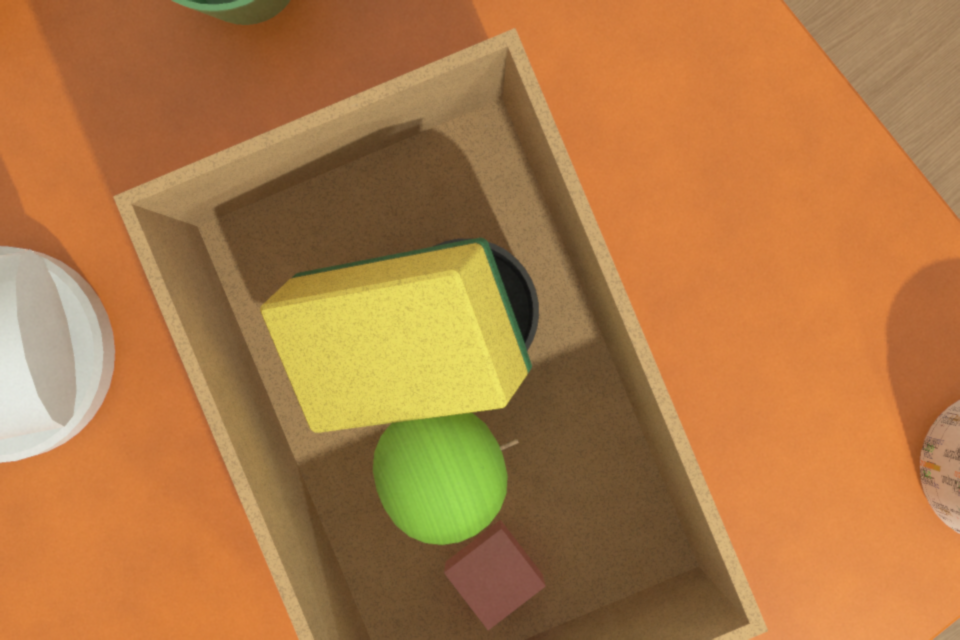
Looking at this photo, would you say the spot at pixel <16, 462> is nearer to the camera than the sponge at <398, 337>?
(A) Yes
(B) No
Answer: B
How far away from the viewer does the spot at pixel <573, 571> sit?
(A) 88.1 centimetres
(B) 192.8 centimetres
Answer: A
How far is the spot at pixel <18, 318> to the sponge at <398, 337>?
(A) 18.1 centimetres
(B) 36.4 centimetres
Answer: A
